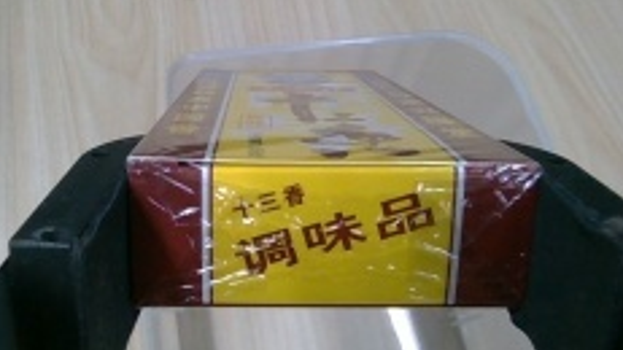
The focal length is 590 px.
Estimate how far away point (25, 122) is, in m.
0.286
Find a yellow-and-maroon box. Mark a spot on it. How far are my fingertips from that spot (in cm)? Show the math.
Where the fingertips would meet: at (307, 168), depth ≈ 11.2 cm
Yellow-and-maroon box: at (322, 195), depth ≈ 7.8 cm
Forward = object depth - fingertip depth = 7.8 - 11.2 = -3.4 cm
Right of the fingertips ≈ -0.1 cm
Down from the fingertips ≈ 0.1 cm
Distance = √(forward² + right² + down²) = √((-3.4)² + (-0.1)² + 0.1²) = 3.4 cm
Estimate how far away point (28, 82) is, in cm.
29.7
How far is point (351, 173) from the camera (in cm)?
7.7
